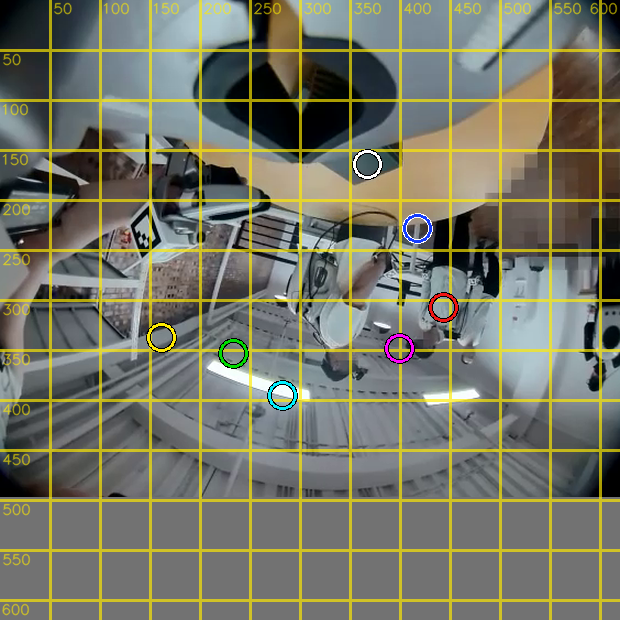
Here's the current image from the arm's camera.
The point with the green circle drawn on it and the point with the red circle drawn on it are three hundred two centimetres apart.
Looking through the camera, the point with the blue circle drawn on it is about one hundred ninety-nine centimetres away.
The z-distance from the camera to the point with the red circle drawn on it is one hundred twenty-two centimetres.
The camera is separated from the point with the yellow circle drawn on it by one hundred sixty-five centimetres.
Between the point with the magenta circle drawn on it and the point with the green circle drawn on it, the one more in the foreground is the point with the green circle drawn on it.
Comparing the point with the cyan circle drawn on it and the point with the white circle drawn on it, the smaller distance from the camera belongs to the point with the white circle drawn on it.
